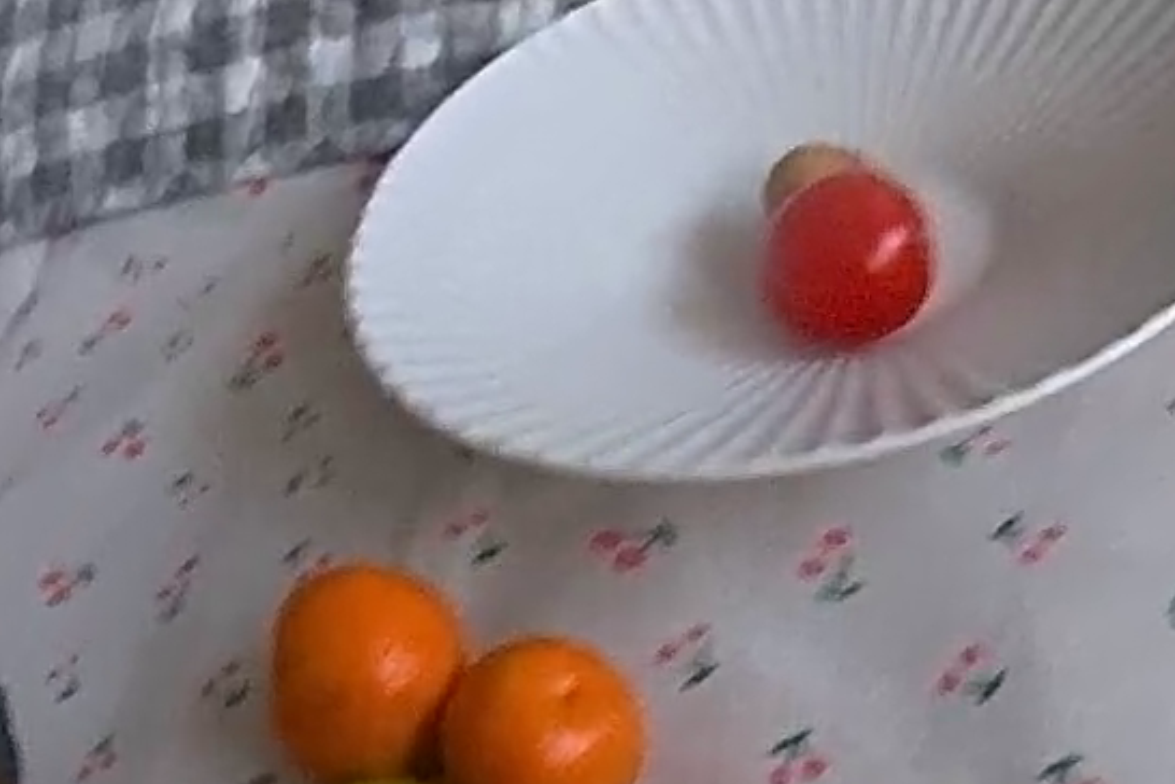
can you tell me if the plate at pixel (x=1100, y=113) is down or up from the orange at pixel (x=358, y=636) in the picture?
Up
Relative to the plate at pixel (x=1100, y=113), is the red tomato at pixel (x=848, y=268) on the left or the right in the image?
Left
To reach the plate at pixel (x=1100, y=113), which way would the orange at pixel (x=358, y=636) need to slide across the image, right or left?
Right
Toward the orange at pixel (x=358, y=636), does the red tomato at pixel (x=848, y=268) need to move up or down in the image?
Down
Is the red tomato at pixel (x=848, y=268) too wide to grasp if the fingers open to 5 centimetres? True or false?
False
